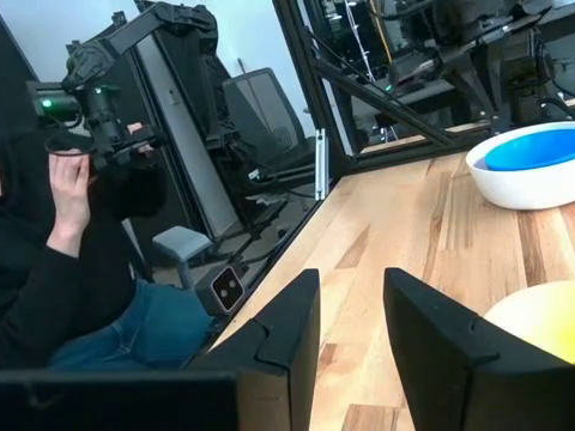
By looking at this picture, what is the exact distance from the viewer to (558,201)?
39.9 centimetres

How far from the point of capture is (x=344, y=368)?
0.319 metres

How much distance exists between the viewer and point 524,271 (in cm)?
33.5

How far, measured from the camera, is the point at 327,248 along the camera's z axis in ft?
1.712

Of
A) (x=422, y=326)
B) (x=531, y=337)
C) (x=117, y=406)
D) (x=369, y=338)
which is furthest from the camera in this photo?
(x=369, y=338)

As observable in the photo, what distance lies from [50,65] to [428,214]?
2.643 meters

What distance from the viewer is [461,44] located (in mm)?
421

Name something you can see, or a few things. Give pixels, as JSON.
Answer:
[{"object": "seated person", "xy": [26, 240]}]

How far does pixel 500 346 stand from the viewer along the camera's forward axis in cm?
5.9

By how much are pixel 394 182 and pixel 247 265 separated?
1.014ft

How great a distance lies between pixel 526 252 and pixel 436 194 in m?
0.204

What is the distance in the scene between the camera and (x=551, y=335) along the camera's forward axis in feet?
0.823

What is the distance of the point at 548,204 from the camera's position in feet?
1.322

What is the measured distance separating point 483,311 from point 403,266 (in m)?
0.114

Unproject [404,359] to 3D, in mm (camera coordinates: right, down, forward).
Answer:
(26, 32, 85)

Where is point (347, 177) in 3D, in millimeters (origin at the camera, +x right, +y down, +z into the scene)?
(131, -80, 820)

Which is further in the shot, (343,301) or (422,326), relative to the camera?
(343,301)

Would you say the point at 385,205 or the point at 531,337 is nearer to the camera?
the point at 531,337
